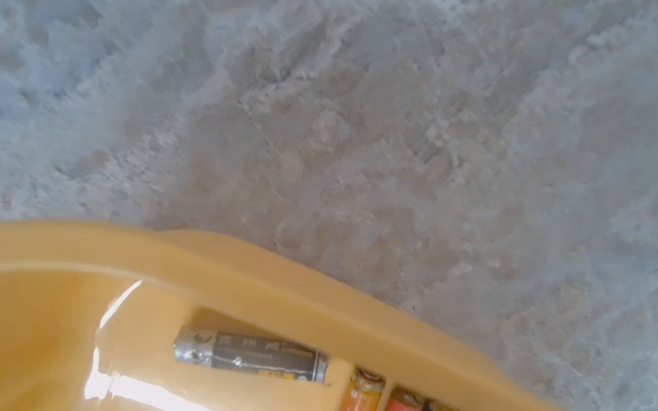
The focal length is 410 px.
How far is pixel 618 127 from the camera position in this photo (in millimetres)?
119

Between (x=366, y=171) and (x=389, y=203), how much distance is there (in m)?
0.01

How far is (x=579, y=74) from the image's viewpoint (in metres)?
0.12

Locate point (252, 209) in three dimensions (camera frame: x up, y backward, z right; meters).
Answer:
(-0.002, -0.124, -0.022)

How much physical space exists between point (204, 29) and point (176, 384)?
96 mm

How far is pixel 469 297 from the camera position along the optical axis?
0.412 feet

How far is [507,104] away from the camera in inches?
4.70

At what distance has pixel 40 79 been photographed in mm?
122

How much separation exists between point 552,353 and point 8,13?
18.1 cm

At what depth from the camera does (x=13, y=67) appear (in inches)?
4.78

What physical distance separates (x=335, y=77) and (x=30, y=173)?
9.0 cm

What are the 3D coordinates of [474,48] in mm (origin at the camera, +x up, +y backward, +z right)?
(38, -118, 40)

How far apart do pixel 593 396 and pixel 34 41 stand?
19.6 cm

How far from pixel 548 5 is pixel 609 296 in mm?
83

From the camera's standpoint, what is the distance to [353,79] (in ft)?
0.39

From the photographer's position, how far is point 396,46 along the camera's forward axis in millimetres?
119

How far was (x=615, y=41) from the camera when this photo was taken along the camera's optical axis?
0.12 metres

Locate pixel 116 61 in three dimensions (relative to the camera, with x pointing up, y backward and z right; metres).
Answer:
(0.034, -0.121, -0.056)
